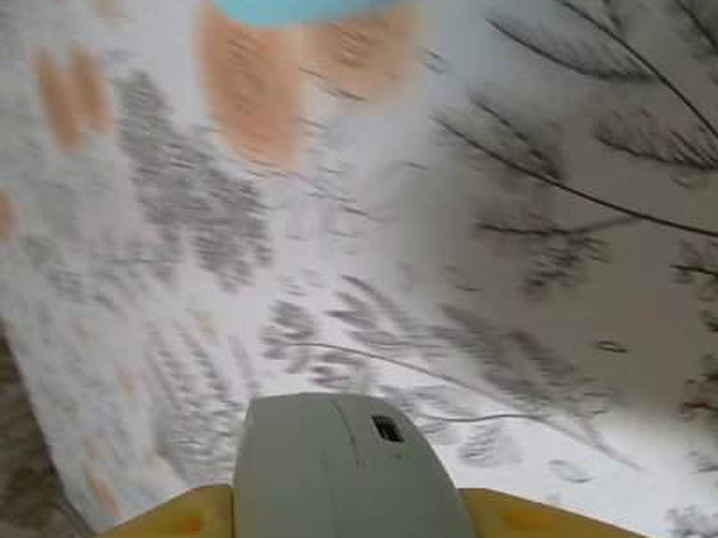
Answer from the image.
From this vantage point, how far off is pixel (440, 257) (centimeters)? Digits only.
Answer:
12.4
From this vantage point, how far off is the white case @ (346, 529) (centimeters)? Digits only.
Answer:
7.2
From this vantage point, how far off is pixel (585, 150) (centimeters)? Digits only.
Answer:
9.4
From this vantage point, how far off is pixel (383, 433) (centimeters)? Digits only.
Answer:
8.7
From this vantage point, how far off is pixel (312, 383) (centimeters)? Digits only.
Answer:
17.8
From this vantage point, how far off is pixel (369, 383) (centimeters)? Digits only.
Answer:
15.7
